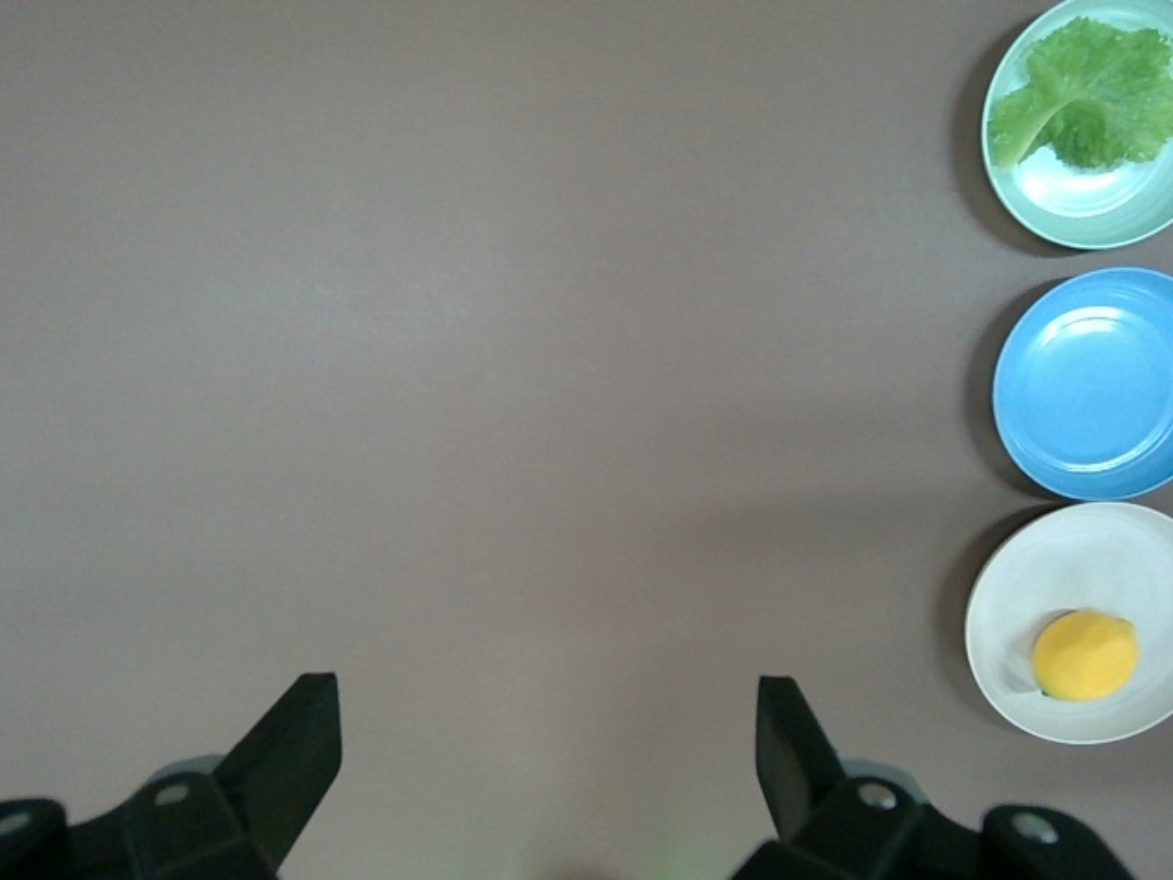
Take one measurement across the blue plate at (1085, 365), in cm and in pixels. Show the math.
True size ≈ 19.4 cm
Edges: (1083, 275), (1083, 499)
Size in pixels = 499 - 275 = 224 px
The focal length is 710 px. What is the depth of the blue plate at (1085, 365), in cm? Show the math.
Depth = focal length · true size / size in pixels = 710 · 19.4 / 224 = 61.5 cm
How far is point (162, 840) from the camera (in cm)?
9.3
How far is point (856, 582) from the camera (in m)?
0.650
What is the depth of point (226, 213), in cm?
61.0
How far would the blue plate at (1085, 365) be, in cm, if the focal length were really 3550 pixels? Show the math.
Depth = focal length · true size / size in pixels = 3550 · 19.4 / 224 = 307.5 cm
